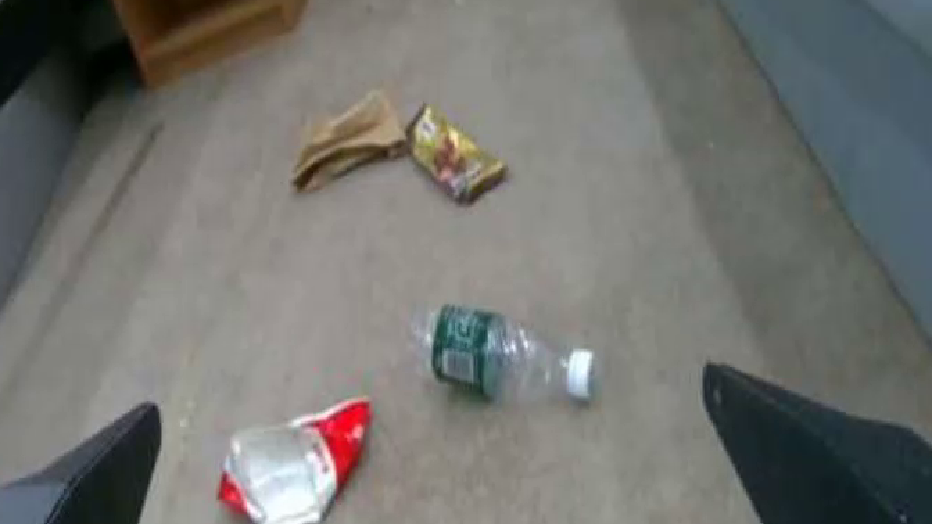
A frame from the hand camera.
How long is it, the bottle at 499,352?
17.6 centimeters
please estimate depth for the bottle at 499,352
64.2 centimeters
